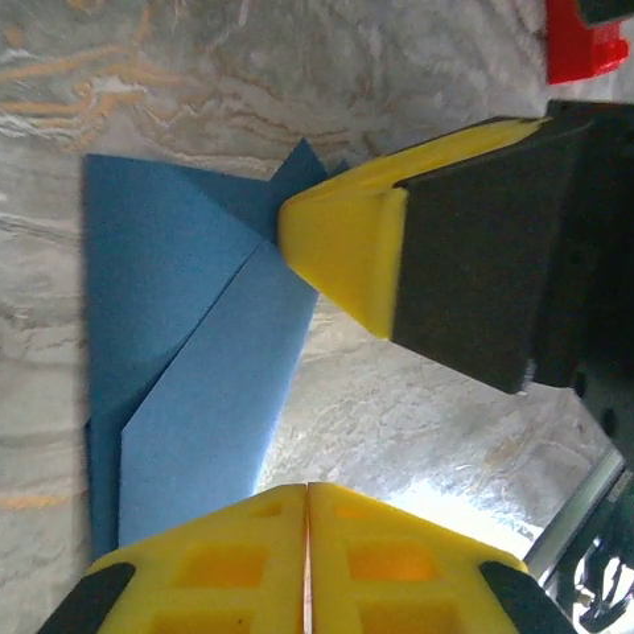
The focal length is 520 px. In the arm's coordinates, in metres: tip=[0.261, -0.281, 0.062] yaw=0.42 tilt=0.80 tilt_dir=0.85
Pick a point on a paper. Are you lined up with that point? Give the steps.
Paper: pixel (188, 370)
Spot straight below the gripper: (177, 442)
Gap right in the picture ≈ 0.003 m
Gap up in the picture ≈ 0.017 m
Picture right, in the arm's axes = (cos(yaw), sin(yaw)) = (cos(0.42), sin(0.42)) = (0.913, 0.408)
Picture up, in the arm's axes = (-sin(yaw), cos(yaw)) = (-0.408, 0.913)
Move = gap right × picture right + gap up × picture up = 0.003 × (0.913, 0.408) + 0.017 × (-0.408, 0.913) = (-0.004, 0.017) m
Target = tip + move = (0.261, -0.281) + (-0.004, 0.017) = (0.257, -0.264) m
Length of the move = √((-0.004)² + 0.017²) = 0.017 m
Lined up (within 0.02 m)? 0.017 < 0.02, so yes
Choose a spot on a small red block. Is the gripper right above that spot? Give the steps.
Small red block: pixel (585, 40)
Spot straight below the gripper: (177, 442)
Gap right in the picture ≈ 0.185 m
Gap up in the picture ≈ 0.131 m
Picture right, in the arm's axes = (cos(yaw), sin(yaw)) = (cos(0.42), sin(0.42)) = (0.913, 0.408)
Picture up, in the arm's axes = (-sin(yaw), cos(yaw)) = (-0.408, 0.913)
Move = gap right × picture right + gap up × picture up = 0.185 × (0.913, 0.408) + 0.131 × (-0.408, 0.913) = (0.115, 0.195) m
Target = tip + move = (0.261, -0.281) + (0.115, 0.195) = (0.376, -0.086) m
Length of the move = √(0.115² + 0.195²) = 0.226 m
Lined up (within 0.02 m)? 0.226 ≥ 0.02, so no
